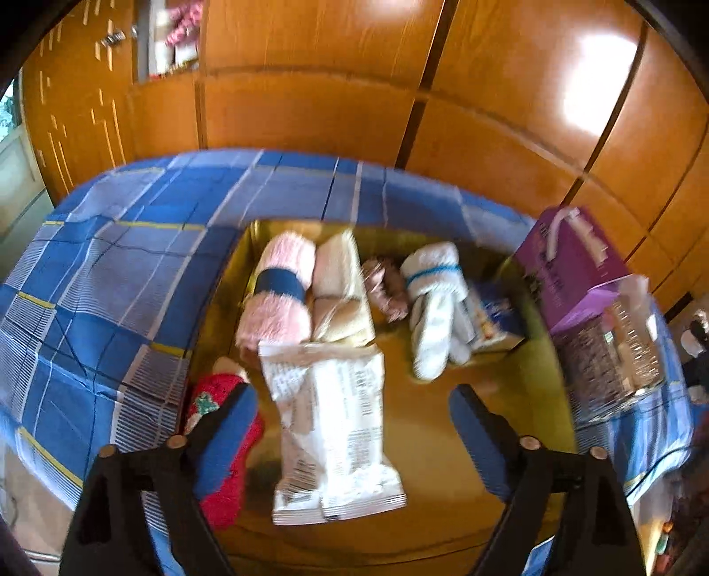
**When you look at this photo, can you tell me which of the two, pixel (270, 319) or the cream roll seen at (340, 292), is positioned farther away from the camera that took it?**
Between pixel (270, 319) and the cream roll seen at (340, 292), the one lying at greater depth is the cream roll seen at (340, 292).

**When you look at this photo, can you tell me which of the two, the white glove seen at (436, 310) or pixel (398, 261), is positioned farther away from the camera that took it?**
Between the white glove seen at (436, 310) and pixel (398, 261), the one lying at greater depth is pixel (398, 261).

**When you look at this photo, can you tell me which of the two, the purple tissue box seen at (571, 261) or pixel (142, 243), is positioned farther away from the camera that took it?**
Between the purple tissue box seen at (571, 261) and pixel (142, 243), the one lying at greater depth is pixel (142, 243).

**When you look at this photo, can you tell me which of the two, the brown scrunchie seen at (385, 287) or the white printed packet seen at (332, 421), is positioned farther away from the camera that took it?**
Between the brown scrunchie seen at (385, 287) and the white printed packet seen at (332, 421), the one lying at greater depth is the brown scrunchie.

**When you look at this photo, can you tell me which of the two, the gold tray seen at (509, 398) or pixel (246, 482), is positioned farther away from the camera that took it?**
Between the gold tray seen at (509, 398) and pixel (246, 482), the one lying at greater depth is the gold tray seen at (509, 398).

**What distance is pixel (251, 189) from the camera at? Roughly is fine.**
Pixel (251, 189) is at a depth of 34 centimeters.

